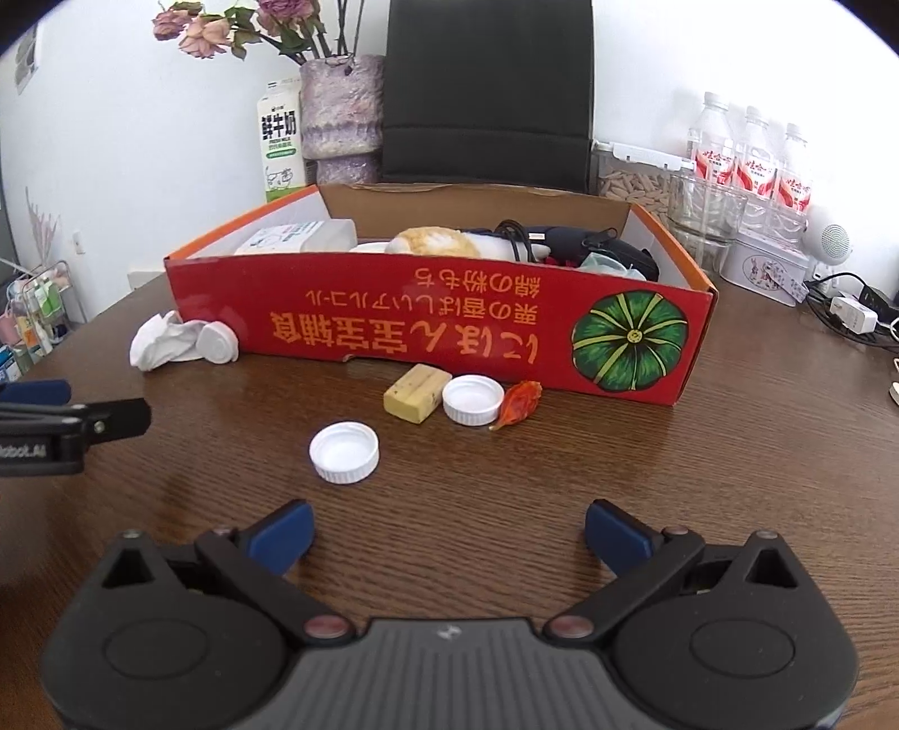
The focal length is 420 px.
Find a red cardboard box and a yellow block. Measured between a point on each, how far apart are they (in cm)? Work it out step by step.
Red cardboard box: at (554, 325), depth ≈ 19.8 cm
Yellow block: at (416, 393), depth ≈ 20.3 cm
Gap in the image plane ≈ 7.5 cm
Depth gap = 20.3 − 19.8 = 0.5 cm
Straight-line distance = √(gap in the image plane² + depth gap²) = √(7.5² + 0.5²) = 7.5 cm
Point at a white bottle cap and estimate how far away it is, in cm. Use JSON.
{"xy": [713, 100], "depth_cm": 33.3}
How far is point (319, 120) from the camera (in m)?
0.437
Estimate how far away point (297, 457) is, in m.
0.185
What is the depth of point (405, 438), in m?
0.196
